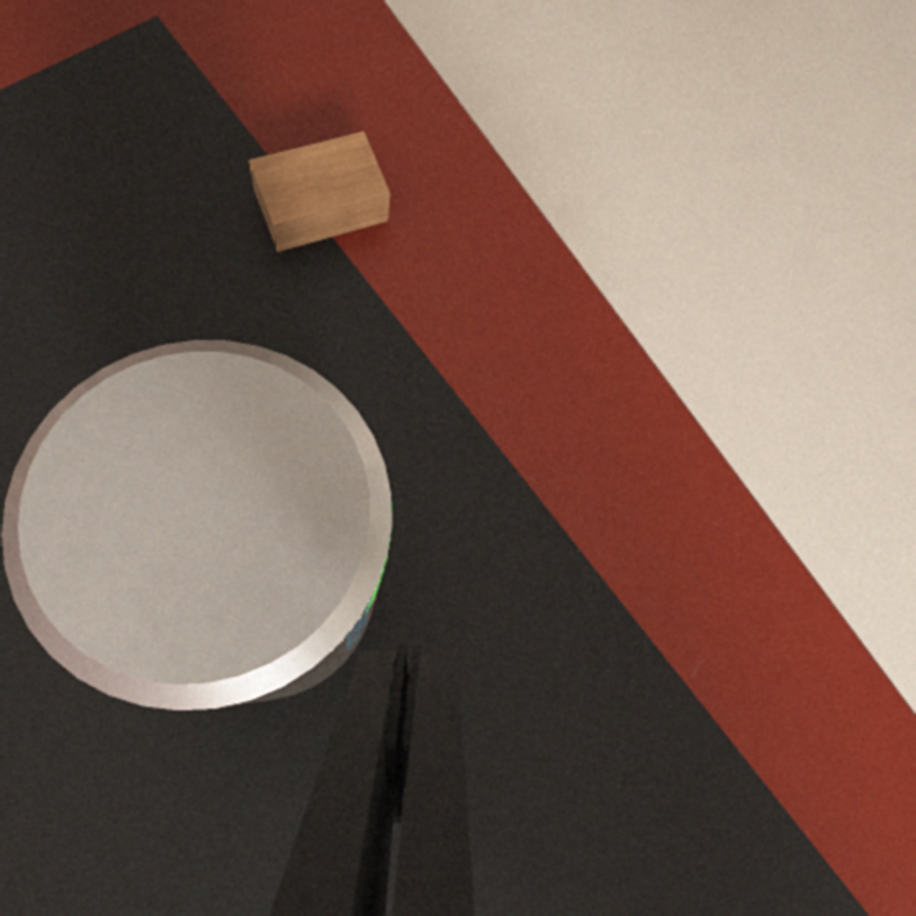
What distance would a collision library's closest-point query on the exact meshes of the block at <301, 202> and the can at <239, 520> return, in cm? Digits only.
9
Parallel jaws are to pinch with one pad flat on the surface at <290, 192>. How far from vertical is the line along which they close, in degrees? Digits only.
0
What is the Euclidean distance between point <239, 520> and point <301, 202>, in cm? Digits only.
17
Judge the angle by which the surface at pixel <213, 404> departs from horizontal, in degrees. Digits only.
0
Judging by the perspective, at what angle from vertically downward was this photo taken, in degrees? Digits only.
18
